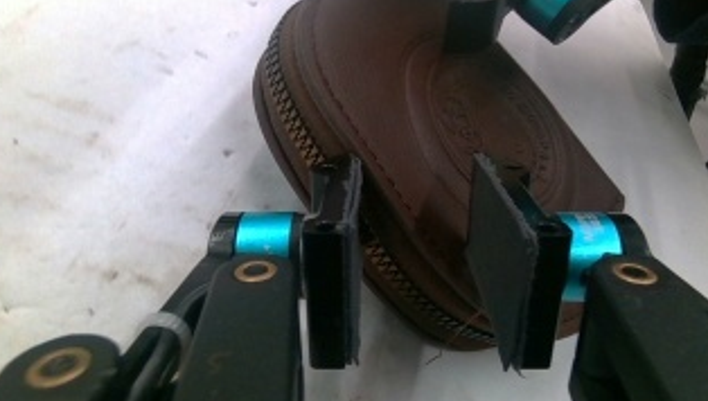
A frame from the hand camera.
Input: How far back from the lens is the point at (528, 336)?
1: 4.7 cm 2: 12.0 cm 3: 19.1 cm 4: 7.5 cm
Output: 4
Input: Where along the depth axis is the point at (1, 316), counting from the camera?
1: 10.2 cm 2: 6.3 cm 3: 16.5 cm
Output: 1
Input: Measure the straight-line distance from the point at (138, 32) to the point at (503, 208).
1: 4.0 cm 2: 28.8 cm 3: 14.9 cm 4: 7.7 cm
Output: 3
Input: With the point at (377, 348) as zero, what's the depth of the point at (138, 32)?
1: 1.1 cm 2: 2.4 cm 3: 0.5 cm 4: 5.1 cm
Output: 4
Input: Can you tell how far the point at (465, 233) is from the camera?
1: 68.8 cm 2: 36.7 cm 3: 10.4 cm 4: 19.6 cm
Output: 3
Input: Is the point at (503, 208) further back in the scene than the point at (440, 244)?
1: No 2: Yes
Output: 1
